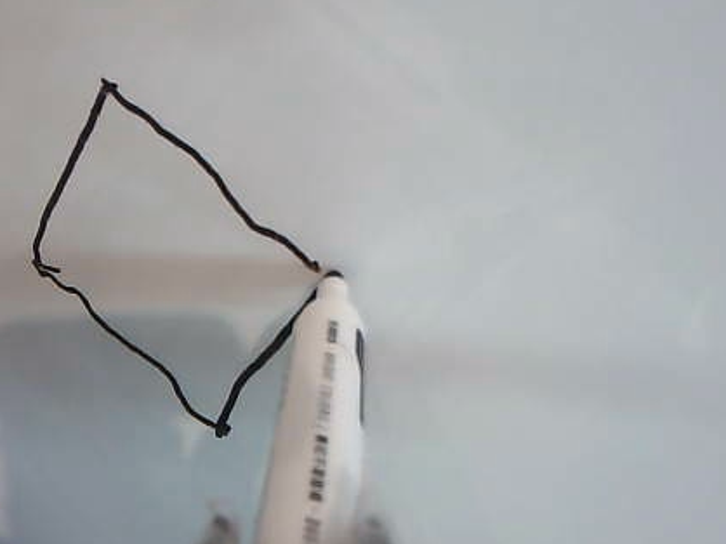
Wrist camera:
### Estimate the real-world distance between the rectangle at [158, 258] and the pen at [316, 468].
A. 6.2 cm B. 11.8 cm C. 3.3 cm
B

### Guess how far pixel [412, 532] is from the lens.
A. 20.8 cm B. 12.4 cm
A

### Depth reading at the rectangle at [158, 258]?
A. 10.6 cm B. 2.7 cm C. 21.1 cm D. 5.3 cm
C

### Range to pixel [699, 417]?
A. 11.3 cm B. 15.8 cm
B

### Distance from camera to pixel [143, 348] minus distance to pixel [511, 457]: what is it?
A. 4.5 cm B. 8.3 cm C. 15.3 cm
A

### closer to camera: pixel [372, 232] or the pen at [316, 468]?
A. pixel [372, 232] B. the pen at [316, 468]
B

### Distance from pixel [372, 232] to pixel [419, 157]?
A. 1.1 cm B. 0.5 cm C. 2.2 cm D. 0.3 cm
C

